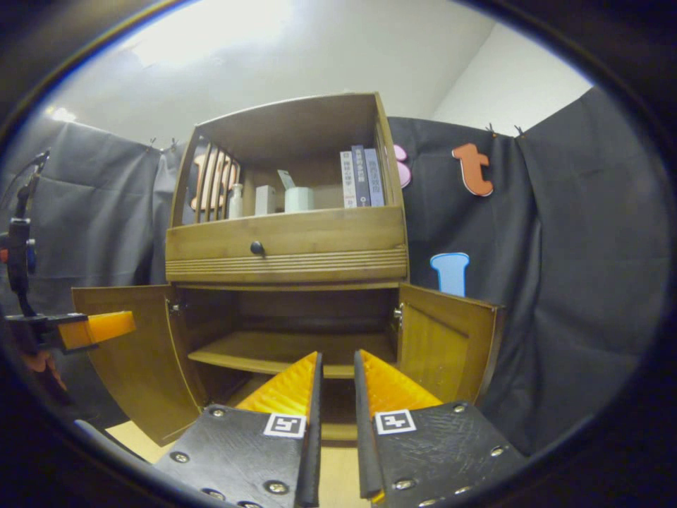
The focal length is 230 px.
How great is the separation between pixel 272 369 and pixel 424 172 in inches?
38.36

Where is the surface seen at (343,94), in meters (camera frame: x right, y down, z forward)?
(0.016, -0.514, 0.494)

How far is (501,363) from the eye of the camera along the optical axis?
2.327 ft

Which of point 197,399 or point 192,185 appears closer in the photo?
point 197,399

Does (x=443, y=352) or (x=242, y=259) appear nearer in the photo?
(x=443, y=352)

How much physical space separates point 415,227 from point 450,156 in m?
0.446

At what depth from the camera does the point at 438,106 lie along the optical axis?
215.6 centimetres

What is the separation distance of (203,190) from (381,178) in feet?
2.015

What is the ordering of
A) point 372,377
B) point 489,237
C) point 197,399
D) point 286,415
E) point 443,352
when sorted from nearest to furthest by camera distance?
1. point 286,415
2. point 372,377
3. point 443,352
4. point 197,399
5. point 489,237

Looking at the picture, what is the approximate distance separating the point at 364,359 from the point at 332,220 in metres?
0.338

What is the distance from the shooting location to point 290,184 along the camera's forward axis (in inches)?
26.98

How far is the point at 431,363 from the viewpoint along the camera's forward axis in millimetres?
260

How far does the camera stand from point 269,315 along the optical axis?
32.31 inches

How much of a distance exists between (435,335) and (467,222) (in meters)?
0.740

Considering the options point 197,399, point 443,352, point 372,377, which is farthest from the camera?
point 197,399

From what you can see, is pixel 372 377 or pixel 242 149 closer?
pixel 372 377

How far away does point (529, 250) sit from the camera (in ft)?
2.376

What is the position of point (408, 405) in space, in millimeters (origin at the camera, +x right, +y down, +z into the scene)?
(32, 76, 77)

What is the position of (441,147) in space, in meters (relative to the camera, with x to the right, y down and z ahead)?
(0.483, -0.567, 0.874)

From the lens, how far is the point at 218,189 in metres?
0.728

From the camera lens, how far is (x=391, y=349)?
0.578 m

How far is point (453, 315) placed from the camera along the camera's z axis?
0.213m

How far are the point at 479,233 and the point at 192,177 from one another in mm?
1312
